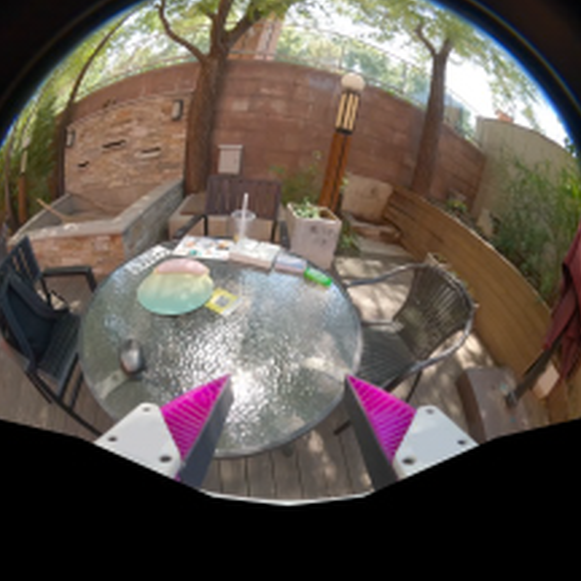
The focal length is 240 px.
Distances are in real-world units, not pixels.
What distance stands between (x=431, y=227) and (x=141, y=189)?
4.181 meters

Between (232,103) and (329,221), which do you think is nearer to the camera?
(329,221)

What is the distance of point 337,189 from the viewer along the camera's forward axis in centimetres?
235.2

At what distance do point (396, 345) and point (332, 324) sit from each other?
65.7cm

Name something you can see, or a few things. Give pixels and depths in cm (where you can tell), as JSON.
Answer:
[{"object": "brick wall", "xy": [256, 114], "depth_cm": 267.9}, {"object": "lamp post", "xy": [345, 141], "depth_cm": 201.6}, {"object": "round glass table", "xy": [243, 356]}, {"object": "wooden fence", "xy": [488, 275], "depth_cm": 177.0}, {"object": "stone bench", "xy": [100, 229], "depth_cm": 141.1}, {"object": "round green mat", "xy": [176, 286], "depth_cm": 61.8}]

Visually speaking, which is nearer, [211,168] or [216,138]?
[216,138]

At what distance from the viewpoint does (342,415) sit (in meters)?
1.116

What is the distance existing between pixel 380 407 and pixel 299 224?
6.401ft

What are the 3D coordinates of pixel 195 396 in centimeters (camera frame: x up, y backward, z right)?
(-6.1, -11.8, -5.5)

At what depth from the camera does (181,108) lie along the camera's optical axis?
2174 mm

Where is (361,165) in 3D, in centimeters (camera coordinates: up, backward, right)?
(203.6, -332.0, 116.3)

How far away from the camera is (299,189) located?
3.220 m

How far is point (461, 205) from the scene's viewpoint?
268.6 cm

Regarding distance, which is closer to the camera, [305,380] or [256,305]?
[305,380]

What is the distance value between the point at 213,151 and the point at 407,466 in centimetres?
378.5

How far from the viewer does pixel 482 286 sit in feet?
6.084

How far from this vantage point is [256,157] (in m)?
3.109

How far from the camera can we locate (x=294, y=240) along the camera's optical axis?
2046 millimetres
